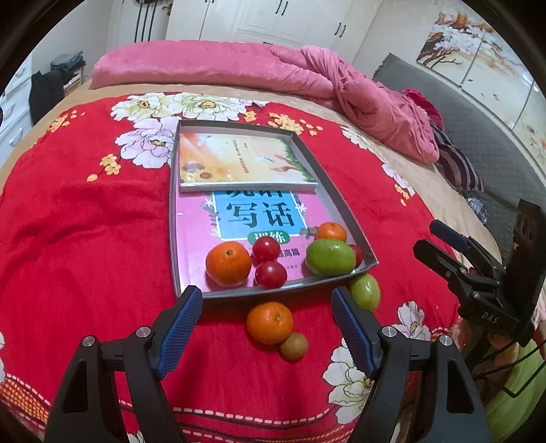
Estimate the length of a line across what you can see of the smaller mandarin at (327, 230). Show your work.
Real size: about 3.6 cm
Edge pixels: (316, 230), (346, 232)
Apparent size = sqrt((346 - 316)^2 + (232 - 230)^2) = 30 px
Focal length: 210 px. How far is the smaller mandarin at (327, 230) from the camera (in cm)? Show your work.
Depth = focal length * real size / apparent size = 210 * 3.6 / 30 = 25.2 cm
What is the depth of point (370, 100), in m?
0.53
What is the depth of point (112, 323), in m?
0.13
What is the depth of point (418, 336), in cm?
21.2
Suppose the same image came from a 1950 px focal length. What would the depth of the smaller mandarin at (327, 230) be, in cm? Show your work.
Depth = focal length * real size / apparent size = 1950 * 3.6 / 30 = 234.0 cm
